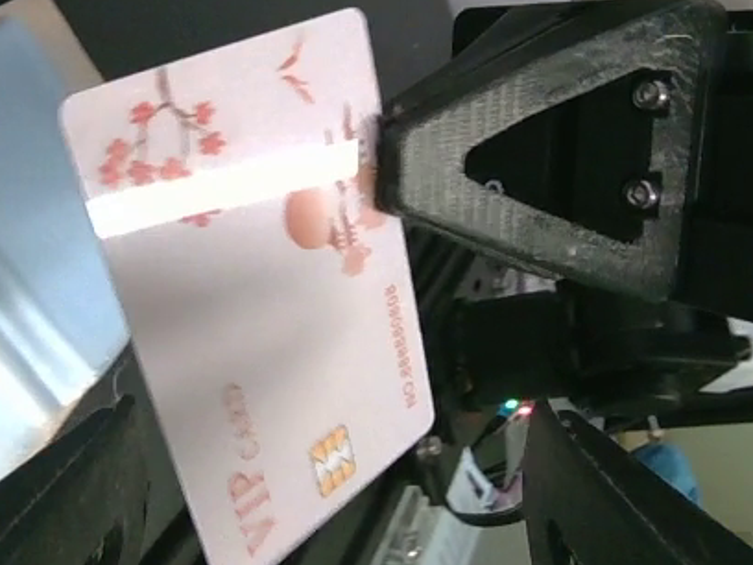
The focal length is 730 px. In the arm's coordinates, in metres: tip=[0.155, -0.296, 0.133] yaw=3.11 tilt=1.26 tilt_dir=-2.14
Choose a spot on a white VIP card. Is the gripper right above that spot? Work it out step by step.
White VIP card: at (226, 161)
Where the gripper would land: (188, 462)
Offset right in the image ≈ -0.017 m (measured parallel to the ground, though from here the point appears right of the landing spot)
Offset up in the image ≈ 0.038 m
Image right, in the arm's axes = (cos(yaw), sin(yaw)) = (cos(3.11), sin(3.11)) = (-1.000, 0.032)
Image up, in the arm's axes = (-sin(yaw), cos(yaw)) = (-0.032, -1.000)
Move = offset right · image right + offset up · image up = -0.017 · (-1.000, 0.032) + 0.038 · (-0.032, -1.000) = (0.016, -0.039) m
Goal = tip + move = (0.155, -0.296) + (0.016, -0.039) = (0.171, -0.335) m
Length of the move = √(0.016² + (-0.039)²) = 0.042 m
Lined up (within 0.02 m)? 0.042 ≥ 0.02, so no
